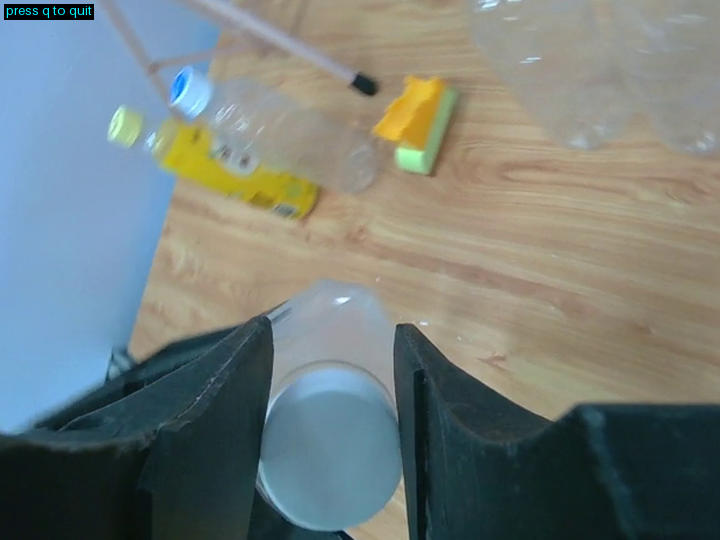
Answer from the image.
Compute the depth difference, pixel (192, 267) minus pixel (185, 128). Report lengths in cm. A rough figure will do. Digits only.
25
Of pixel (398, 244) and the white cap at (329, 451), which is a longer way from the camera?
pixel (398, 244)
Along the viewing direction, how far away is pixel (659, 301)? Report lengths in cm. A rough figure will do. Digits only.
34
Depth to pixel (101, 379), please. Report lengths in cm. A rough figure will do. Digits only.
80
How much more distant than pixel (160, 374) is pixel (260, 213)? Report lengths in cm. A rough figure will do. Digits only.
41
